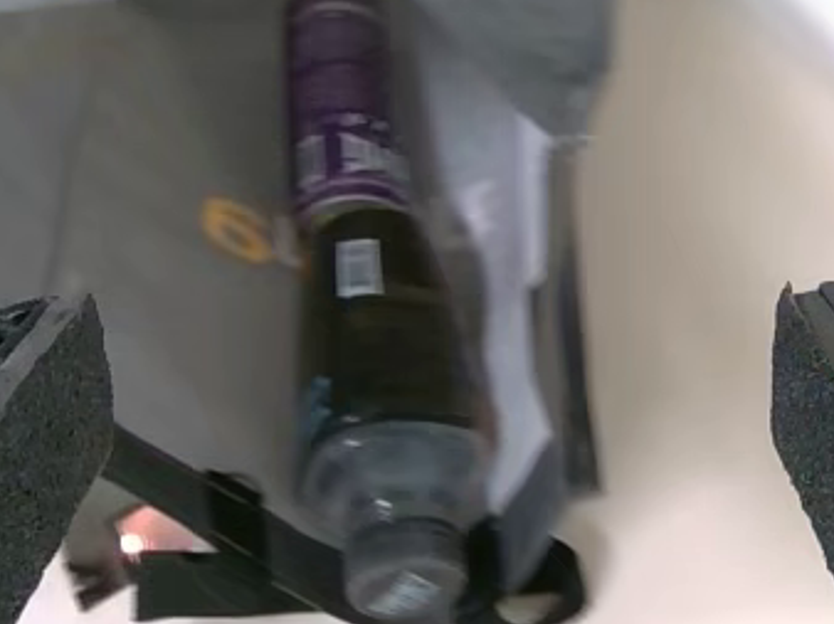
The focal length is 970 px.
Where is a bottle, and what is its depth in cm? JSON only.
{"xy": [391, 457], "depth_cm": 34.7}
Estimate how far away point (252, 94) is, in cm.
51.3
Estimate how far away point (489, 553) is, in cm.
34.8
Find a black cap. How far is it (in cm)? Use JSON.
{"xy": [405, 573], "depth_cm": 32.5}
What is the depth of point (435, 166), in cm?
50.1
